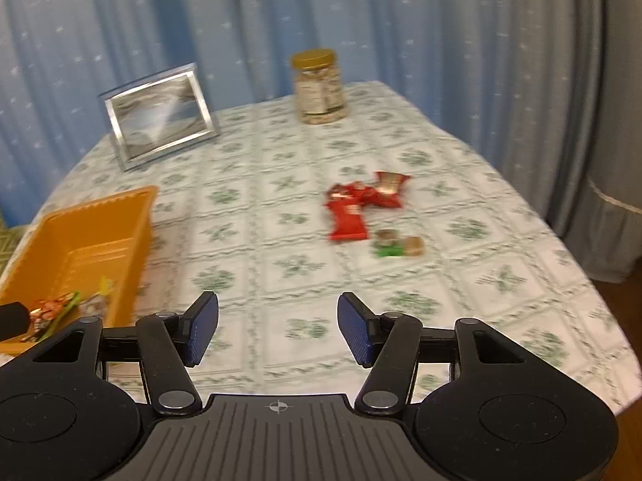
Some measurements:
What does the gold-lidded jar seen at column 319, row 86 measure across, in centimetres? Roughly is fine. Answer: My estimate is 10 cm.
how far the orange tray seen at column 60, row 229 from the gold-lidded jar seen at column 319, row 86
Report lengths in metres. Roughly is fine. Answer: It comes to 0.53 m.
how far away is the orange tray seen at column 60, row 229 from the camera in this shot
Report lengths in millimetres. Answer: About 476 mm from the camera.
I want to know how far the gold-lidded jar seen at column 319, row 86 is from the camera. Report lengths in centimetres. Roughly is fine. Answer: 64 cm, roughly.
